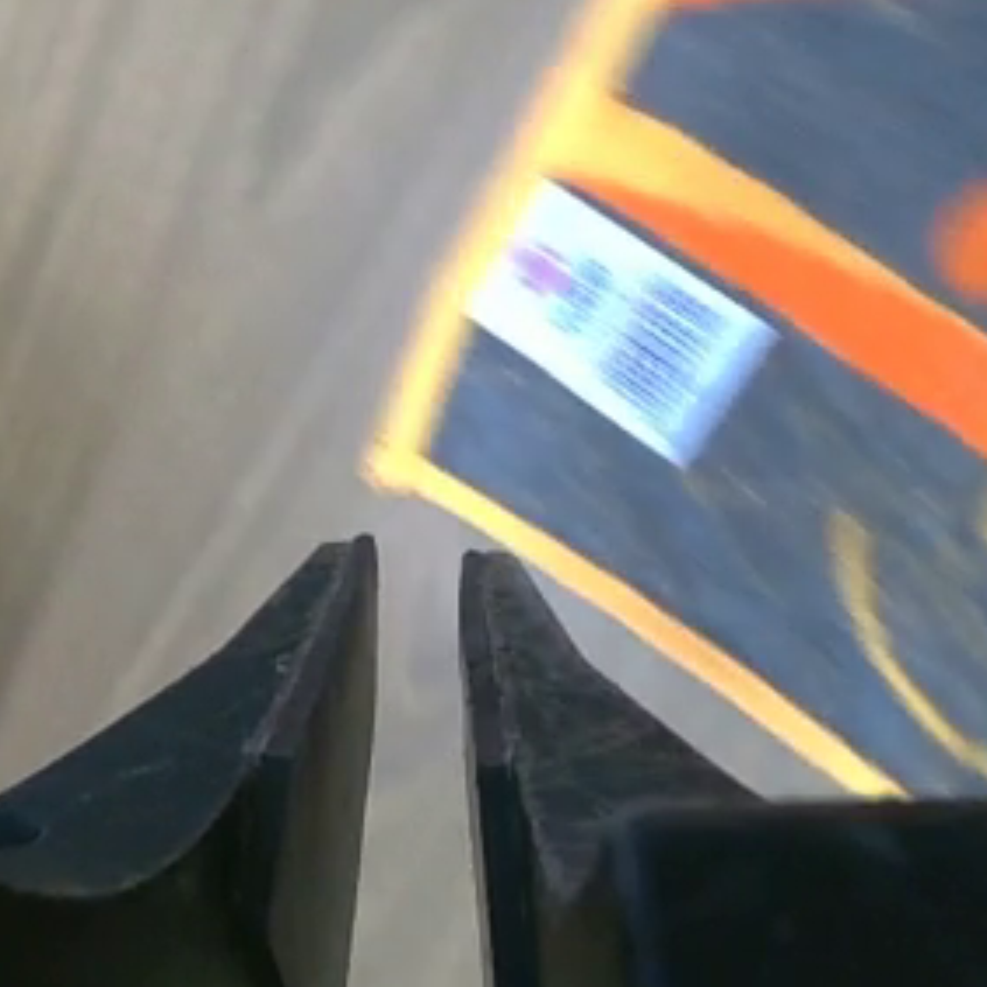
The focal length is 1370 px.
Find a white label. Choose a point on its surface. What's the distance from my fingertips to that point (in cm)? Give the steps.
Where the fingertips would meet: at (414, 571), depth ≈ 14.9 cm
White label: at (579, 295), depth ≈ 25.6 cm
Forward = object depth − fingertip depth = 25.6 − 14.9 = 10.7 cm
Right of the fingertips ≈ 2.6 cm
Down from the fingertips ≈ -4.0 cm
Total distance = √(forward² + right² + down²) = √(10.7² + 2.6² + (-4.0)²) = 11.7 cm
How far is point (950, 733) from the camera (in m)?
0.255
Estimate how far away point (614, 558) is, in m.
0.266
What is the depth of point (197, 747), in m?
0.089
